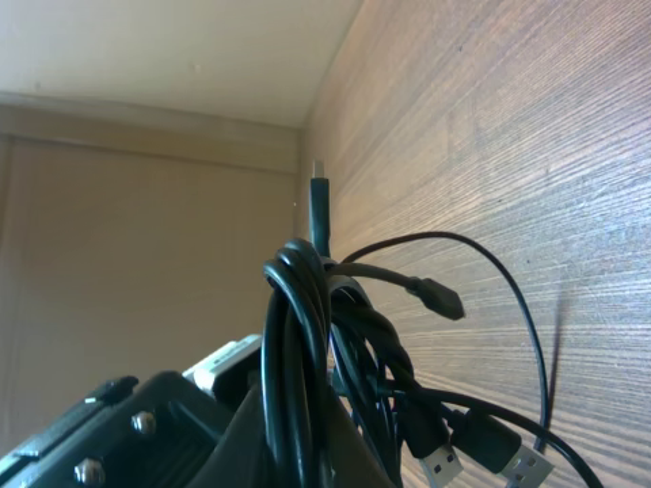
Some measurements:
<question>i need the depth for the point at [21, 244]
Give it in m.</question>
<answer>0.862 m</answer>
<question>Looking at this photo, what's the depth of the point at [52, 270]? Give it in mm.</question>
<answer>864 mm</answer>
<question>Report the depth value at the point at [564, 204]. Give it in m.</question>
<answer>0.255 m</answer>
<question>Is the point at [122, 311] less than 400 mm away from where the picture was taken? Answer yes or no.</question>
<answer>No</answer>
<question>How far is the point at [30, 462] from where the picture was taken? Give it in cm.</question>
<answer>12.5 cm</answer>
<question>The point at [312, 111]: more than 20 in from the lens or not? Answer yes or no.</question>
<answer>Yes</answer>
